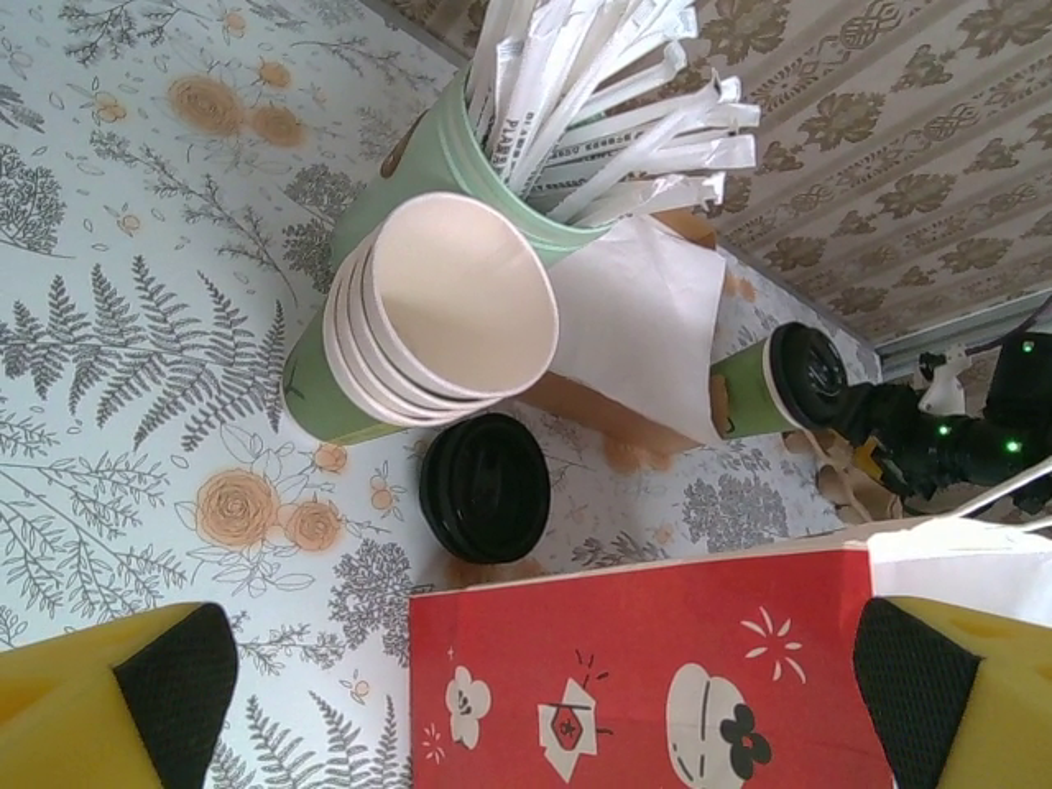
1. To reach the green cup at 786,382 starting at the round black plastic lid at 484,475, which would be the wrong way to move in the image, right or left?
left
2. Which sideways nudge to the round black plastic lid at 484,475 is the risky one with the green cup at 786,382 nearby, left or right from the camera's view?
right
